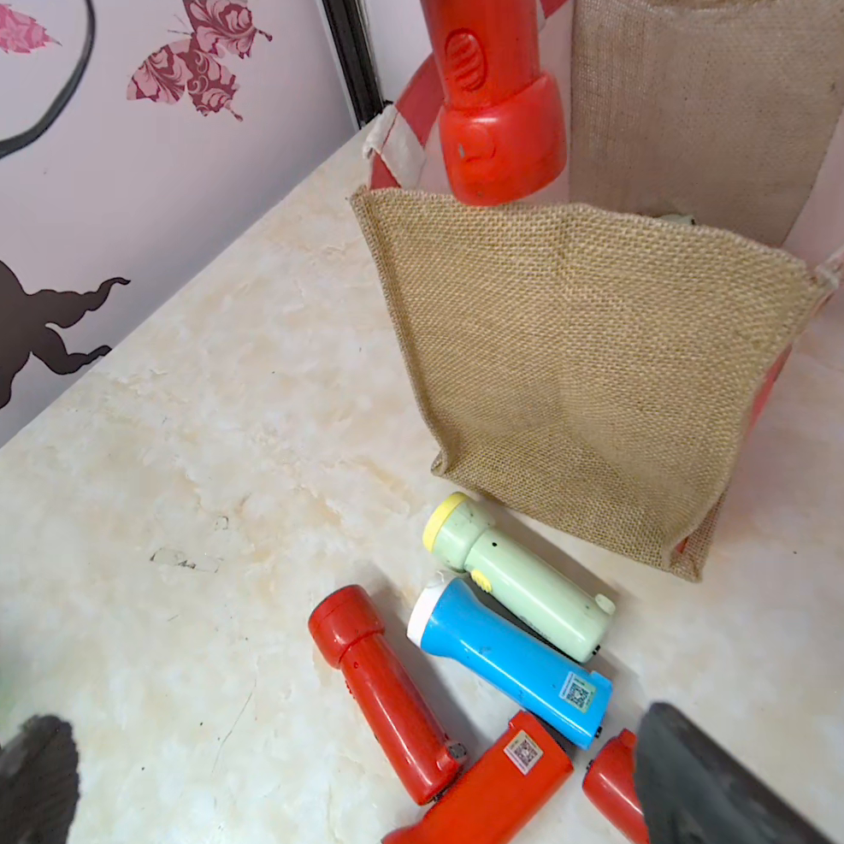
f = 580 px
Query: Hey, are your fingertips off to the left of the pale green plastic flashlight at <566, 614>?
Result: Yes.
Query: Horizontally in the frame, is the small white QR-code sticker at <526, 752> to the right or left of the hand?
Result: right
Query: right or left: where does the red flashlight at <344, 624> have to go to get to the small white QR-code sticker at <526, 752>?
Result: right
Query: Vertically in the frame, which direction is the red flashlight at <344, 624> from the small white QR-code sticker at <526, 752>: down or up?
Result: up
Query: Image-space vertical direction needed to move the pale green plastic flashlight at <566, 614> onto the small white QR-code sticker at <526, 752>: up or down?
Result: down
